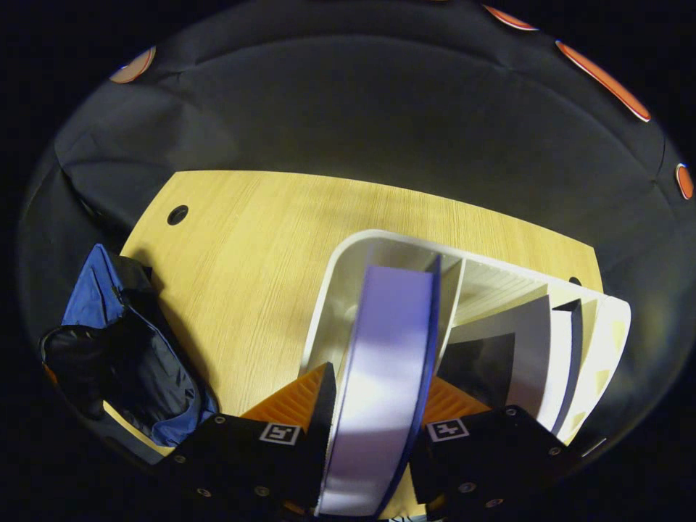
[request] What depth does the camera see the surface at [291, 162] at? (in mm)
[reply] About 380 millimetres
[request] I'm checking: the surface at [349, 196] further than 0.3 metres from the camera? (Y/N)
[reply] Y
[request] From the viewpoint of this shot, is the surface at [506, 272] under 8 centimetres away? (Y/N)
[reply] N
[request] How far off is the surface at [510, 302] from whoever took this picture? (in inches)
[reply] About 7.1 inches
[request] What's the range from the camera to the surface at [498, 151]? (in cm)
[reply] About 23.0 centimetres
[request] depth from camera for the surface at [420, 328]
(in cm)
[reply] About 9.5 centimetres
